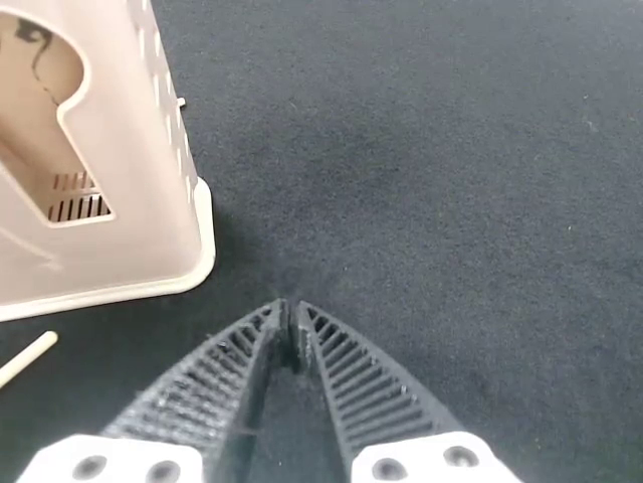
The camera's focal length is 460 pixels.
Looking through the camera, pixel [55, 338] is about 18.9 cm away.
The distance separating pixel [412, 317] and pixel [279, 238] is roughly 7.3 cm.
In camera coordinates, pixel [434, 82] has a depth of 29.2 cm.
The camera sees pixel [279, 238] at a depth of 22.4 cm.
